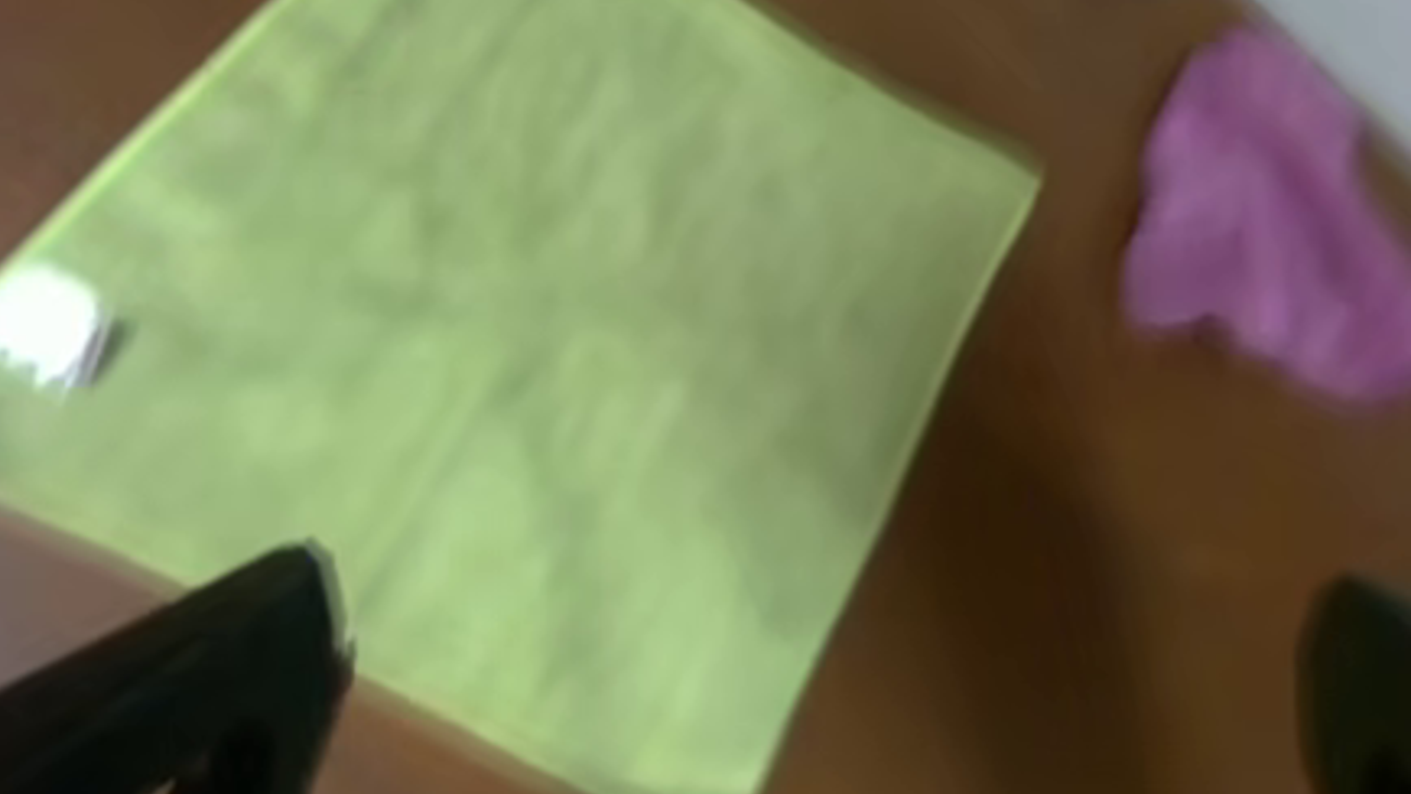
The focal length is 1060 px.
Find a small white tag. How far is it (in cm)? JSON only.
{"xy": [34, 323], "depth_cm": 32.2}
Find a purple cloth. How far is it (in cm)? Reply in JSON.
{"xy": [1269, 258], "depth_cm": 54.6}
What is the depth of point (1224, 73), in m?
0.596
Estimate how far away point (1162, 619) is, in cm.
49.2
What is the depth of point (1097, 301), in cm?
52.8
